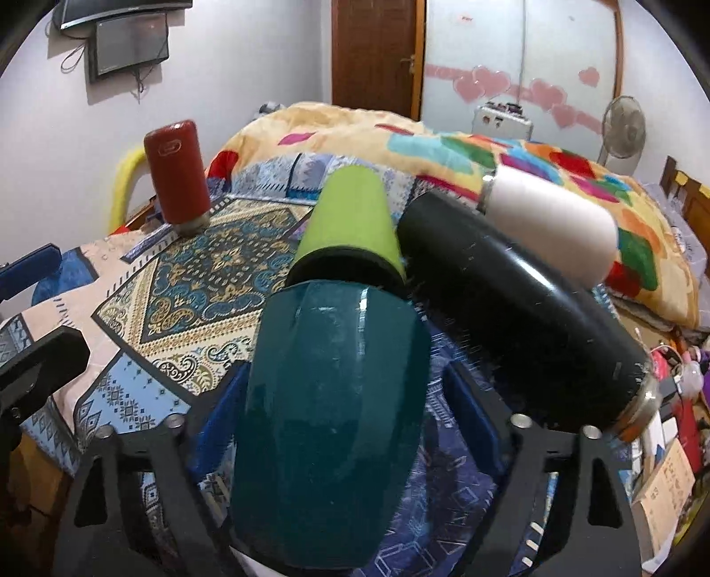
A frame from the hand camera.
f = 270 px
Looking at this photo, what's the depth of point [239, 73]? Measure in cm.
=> 117.6
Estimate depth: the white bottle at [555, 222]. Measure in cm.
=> 16.4
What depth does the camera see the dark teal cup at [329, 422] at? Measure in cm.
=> 6.9
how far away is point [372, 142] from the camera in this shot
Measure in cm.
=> 47.3
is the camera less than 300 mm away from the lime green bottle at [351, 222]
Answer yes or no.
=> yes
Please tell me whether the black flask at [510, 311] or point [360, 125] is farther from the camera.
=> point [360, 125]
